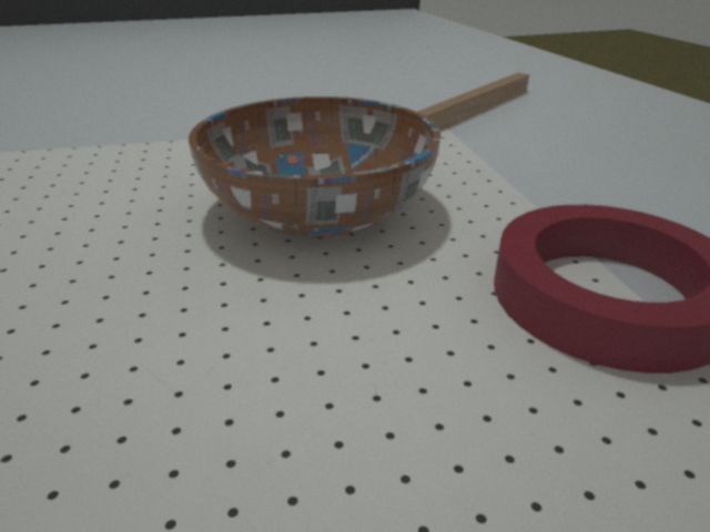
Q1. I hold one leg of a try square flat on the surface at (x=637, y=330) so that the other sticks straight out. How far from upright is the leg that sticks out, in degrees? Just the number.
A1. 90

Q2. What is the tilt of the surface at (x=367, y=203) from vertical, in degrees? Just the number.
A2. 20

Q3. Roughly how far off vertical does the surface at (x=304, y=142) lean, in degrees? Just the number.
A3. 36

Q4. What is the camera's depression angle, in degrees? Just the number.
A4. 32

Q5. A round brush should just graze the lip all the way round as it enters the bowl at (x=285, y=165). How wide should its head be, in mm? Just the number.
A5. 137

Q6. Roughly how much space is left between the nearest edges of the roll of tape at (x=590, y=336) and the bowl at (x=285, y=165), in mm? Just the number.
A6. 51

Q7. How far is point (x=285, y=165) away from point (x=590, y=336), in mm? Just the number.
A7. 233

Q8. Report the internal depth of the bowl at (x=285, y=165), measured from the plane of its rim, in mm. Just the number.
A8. 49

